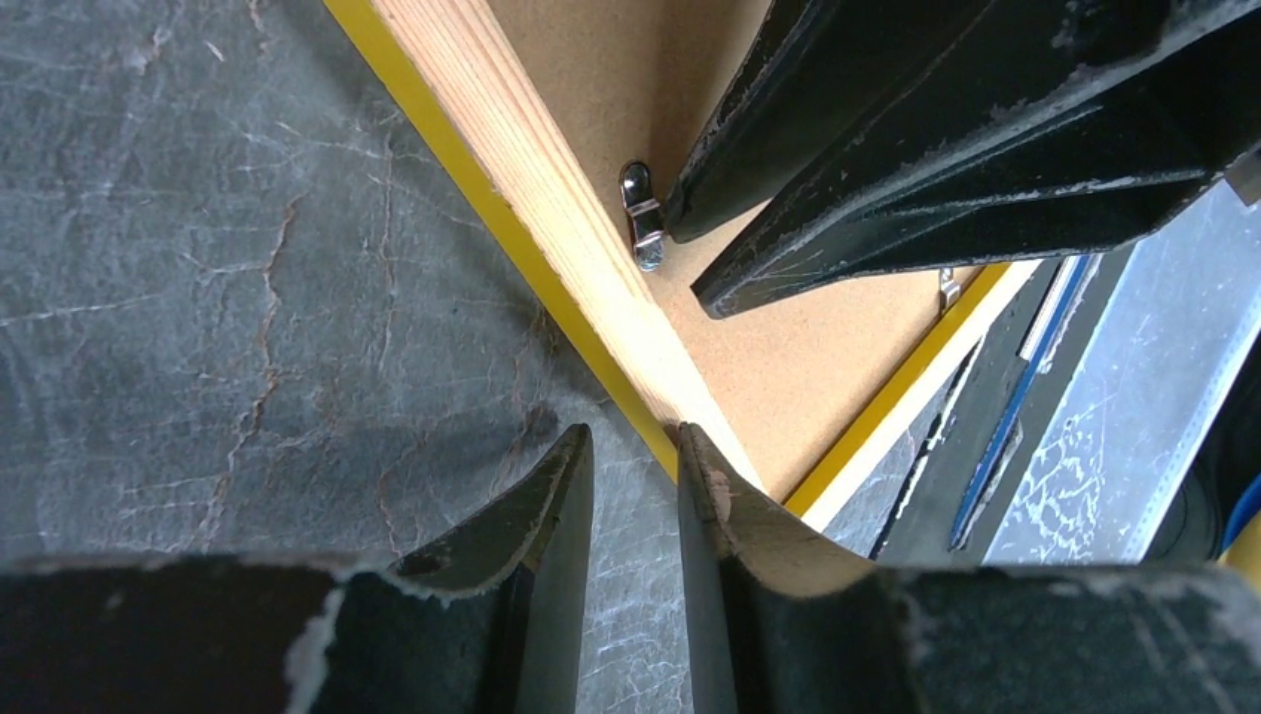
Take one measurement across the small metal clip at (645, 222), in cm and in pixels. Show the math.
Real size: about 2.3 cm
Edges: (632, 161), (655, 269)
Apparent size = sqrt((655 - 632)^2 + (269 - 161)^2) = 110 px
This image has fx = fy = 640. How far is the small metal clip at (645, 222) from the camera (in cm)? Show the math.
Depth = focal length * real size / apparent size = 640 * 2.3 / 110 = 13.4 cm
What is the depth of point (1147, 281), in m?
0.374
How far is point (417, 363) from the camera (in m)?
0.126
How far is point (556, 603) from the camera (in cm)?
8.5
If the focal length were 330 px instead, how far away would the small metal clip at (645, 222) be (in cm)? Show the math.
Depth = focal length * real size / apparent size = 330 * 2.3 / 110 = 6.9 cm
